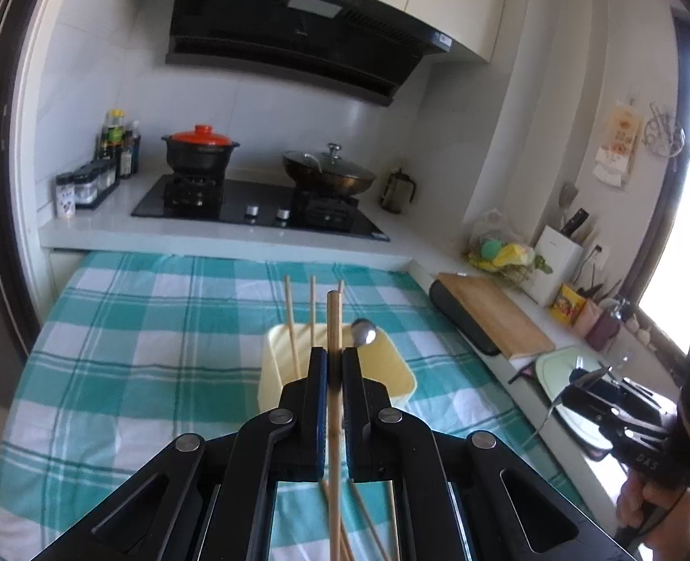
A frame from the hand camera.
Could you estimate how far pixel (397, 152) is from the camera?
1) 33.5 inches 2) 50.0 inches
-> 2) 50.0 inches
How much further from the lens than pixel (514, 423) is pixel (96, 164)?
1) 3.1 inches 2) 5.4 inches
-> 2) 5.4 inches
How much distance separates the camera from pixel (426, 236)?
1) 43.5 inches 2) 27.6 inches 3) 17.5 inches
-> 1) 43.5 inches
How far off is pixel (345, 142) from whoever took this picture?
1) 30.5 inches 2) 46.5 inches
-> 2) 46.5 inches
What is the direct line distance between pixel (193, 111) and pixel (345, 142)?
1) 12.5 inches 2) 25.1 inches
-> 2) 25.1 inches
Say how far pixel (426, 236) is from pixel (263, 119).
1) 30.5 inches 2) 76.1 inches 3) 19.3 inches 4) 48.2 inches
-> 1) 30.5 inches
If I'm looking through this camera, how far away is pixel (263, 119)?
1) 19.9 inches 2) 40.1 inches
-> 2) 40.1 inches
What's the camera's distance to pixel (193, 111)?
1) 14.2 inches 2) 35.2 inches 3) 22.4 inches
-> 2) 35.2 inches
